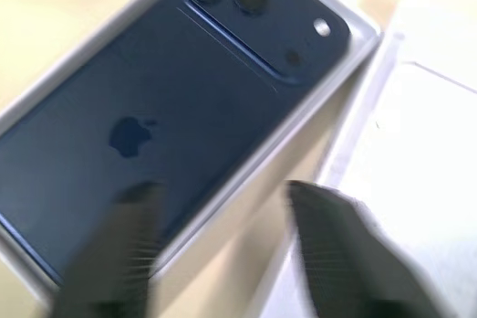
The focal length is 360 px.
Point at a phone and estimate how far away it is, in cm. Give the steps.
Pixel: (262, 56)
Edges: (105, 47), (225, 182)
Size in pixels = √((225 - 105)² + (182 - 47)²) = 181 px
Actual size ≈ 7.5 cm
Depth = focal length · actual size / size in pixels = 360 · 7.5 / 181 = 14.9 cm
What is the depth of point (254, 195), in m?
0.15
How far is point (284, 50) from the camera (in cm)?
15.0
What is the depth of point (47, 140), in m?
0.14
